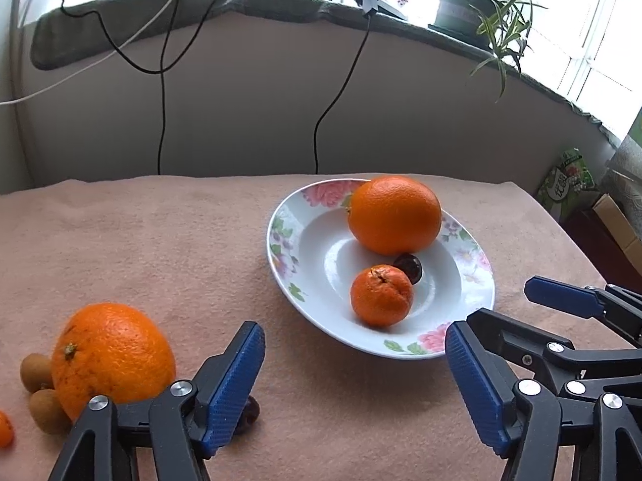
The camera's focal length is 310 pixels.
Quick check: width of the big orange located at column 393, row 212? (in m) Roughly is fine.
0.07

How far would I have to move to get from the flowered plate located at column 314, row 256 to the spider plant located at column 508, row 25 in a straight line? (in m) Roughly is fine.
0.45

